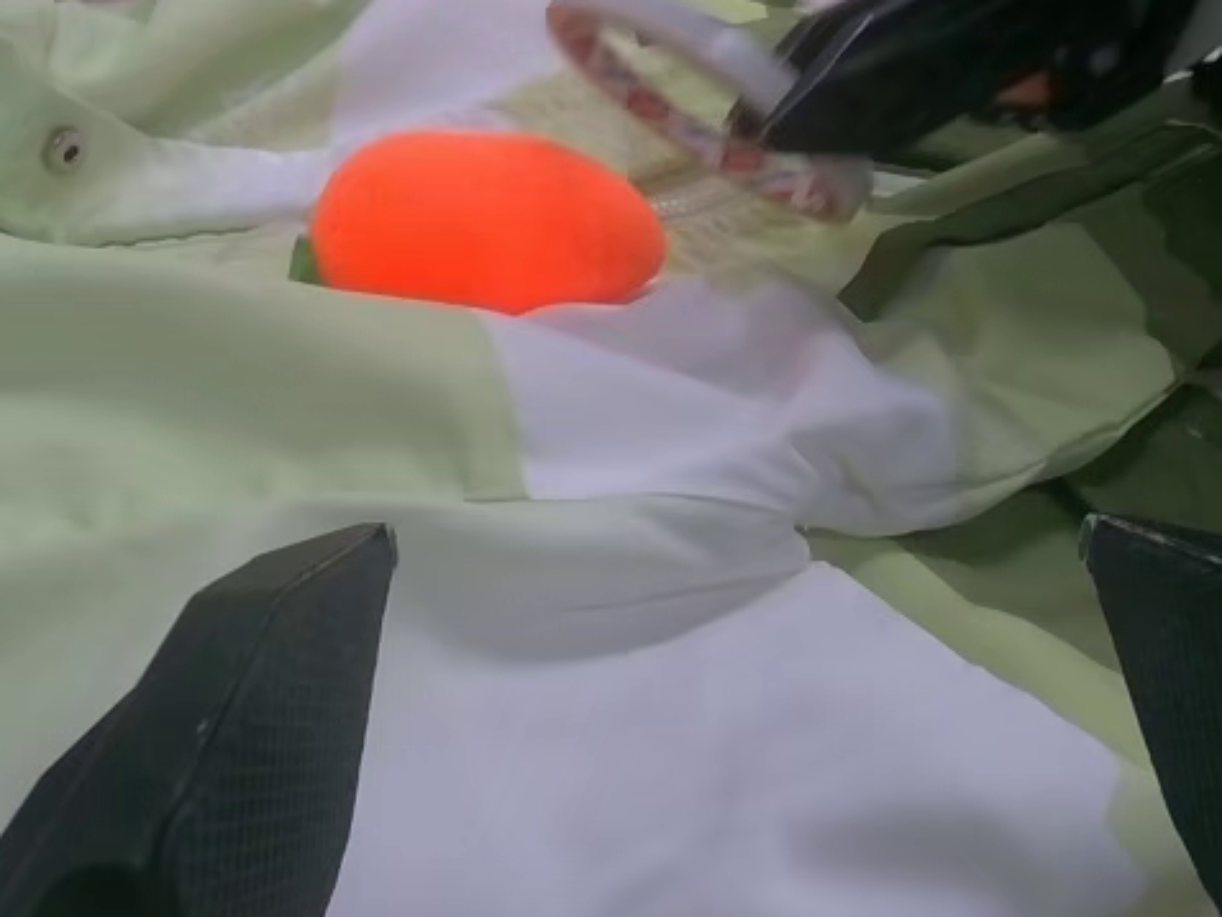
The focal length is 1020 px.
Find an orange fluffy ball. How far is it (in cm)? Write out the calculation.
Location: (477, 221)
Opposite edges: (322, 197), (664, 245)
Size in the image = sqrt((664 - 322)^2 + (245 - 197)^2) = 345 px
Actual size ≈ 9.1 cm
Distance = focal length * actual size / size in the image = 1020 * 9.1 / 345 = 26.9 cm
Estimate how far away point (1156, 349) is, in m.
0.226
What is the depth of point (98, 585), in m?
0.169
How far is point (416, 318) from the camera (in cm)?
20.7
